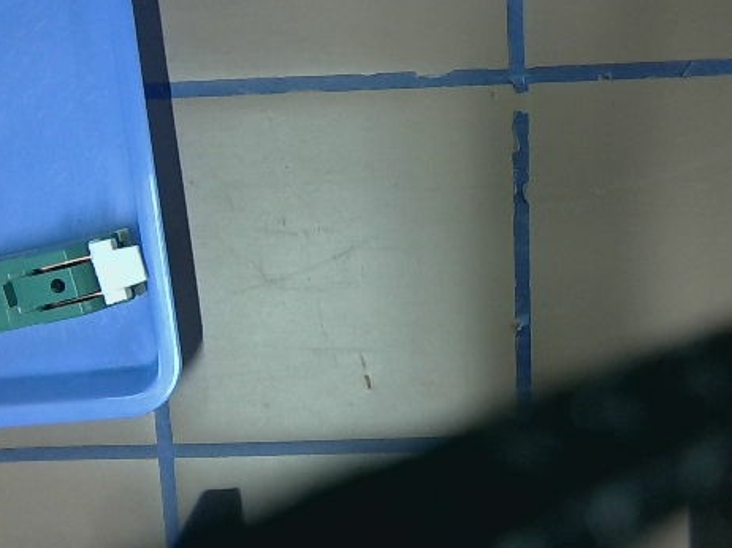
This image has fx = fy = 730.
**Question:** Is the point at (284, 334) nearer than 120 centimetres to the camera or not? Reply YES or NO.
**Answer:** YES

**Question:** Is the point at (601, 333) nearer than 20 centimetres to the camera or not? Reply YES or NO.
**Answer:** NO

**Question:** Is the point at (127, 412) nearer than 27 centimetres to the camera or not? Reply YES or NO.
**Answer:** NO

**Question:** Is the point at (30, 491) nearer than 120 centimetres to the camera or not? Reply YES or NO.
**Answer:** YES

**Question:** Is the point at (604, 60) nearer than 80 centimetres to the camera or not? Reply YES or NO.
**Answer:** YES

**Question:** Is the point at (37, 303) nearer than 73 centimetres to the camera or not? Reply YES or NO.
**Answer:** YES

